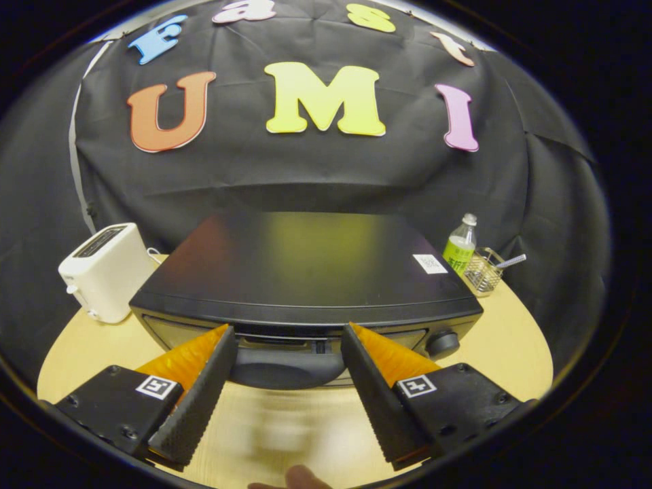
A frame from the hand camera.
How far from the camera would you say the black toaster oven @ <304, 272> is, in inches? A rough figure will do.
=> Somewhere near 8 in.
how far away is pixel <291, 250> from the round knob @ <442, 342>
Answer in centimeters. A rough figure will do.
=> Roughly 19 cm.
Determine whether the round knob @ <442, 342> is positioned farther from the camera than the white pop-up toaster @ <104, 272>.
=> No.
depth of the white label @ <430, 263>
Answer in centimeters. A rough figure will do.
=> It's about 23 cm away.
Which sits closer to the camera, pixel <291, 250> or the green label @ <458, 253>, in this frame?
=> Pixel <291, 250> sits closer.
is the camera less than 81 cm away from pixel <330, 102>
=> Yes.
